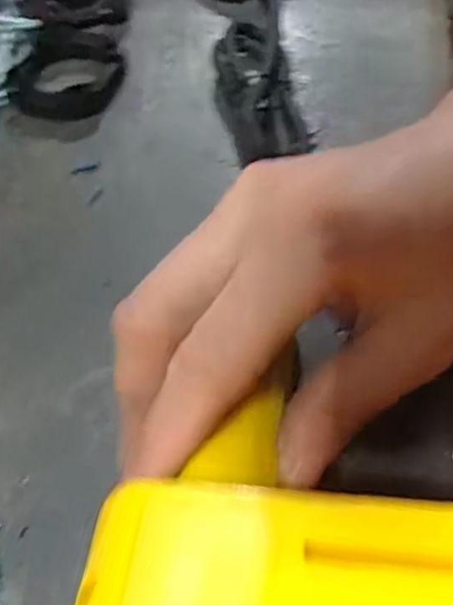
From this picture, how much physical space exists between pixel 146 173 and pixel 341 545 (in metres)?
0.196

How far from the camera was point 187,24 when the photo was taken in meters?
0.343

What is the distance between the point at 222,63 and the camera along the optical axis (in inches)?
12.15

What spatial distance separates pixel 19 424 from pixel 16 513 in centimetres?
3.3

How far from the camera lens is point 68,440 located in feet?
0.686

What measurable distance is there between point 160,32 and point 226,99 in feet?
0.259

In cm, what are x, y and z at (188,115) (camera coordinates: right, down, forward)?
(-1.8, -8.8, 29.8)

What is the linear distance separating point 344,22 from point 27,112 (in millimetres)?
169

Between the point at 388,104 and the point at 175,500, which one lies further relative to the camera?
the point at 388,104

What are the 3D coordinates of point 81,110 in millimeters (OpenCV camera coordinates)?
(-69, -90, 304)

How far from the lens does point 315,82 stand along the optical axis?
30.6cm

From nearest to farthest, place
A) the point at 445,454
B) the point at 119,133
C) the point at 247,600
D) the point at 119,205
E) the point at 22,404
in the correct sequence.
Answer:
the point at 247,600
the point at 445,454
the point at 22,404
the point at 119,205
the point at 119,133

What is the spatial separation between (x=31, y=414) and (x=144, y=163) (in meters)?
0.124

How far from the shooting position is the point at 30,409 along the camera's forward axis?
21.8cm

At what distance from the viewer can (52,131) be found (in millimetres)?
298

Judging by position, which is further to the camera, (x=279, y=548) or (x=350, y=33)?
(x=350, y=33)

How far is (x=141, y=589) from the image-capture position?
120 mm

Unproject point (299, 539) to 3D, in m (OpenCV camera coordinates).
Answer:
(0.016, 0.051, 0.127)

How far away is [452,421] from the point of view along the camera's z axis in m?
0.198

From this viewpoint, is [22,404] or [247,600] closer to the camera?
[247,600]

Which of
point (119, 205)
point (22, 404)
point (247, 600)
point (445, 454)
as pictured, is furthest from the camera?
point (119, 205)

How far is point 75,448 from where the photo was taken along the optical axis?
207 mm
